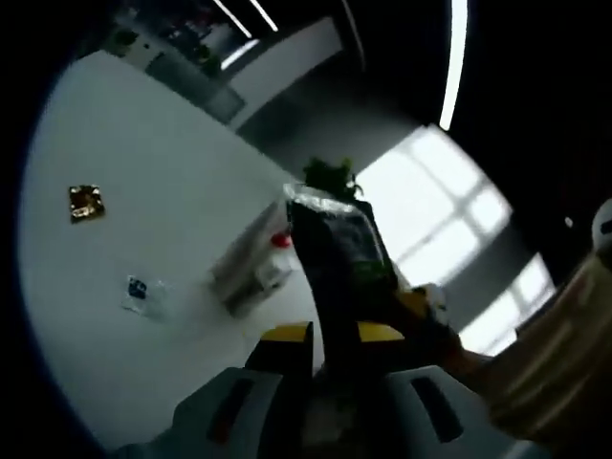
Depth estimate for pixel x=400, y=136, please. Use metres.
Estimated at 2.33 m.
Give me the depth of pixel x=258, y=244. Use metres.
Depth: 0.25 m.
Distance, pixel x=294, y=61 to pixel x=258, y=244? Use metres.
The distance is about 2.83 m.
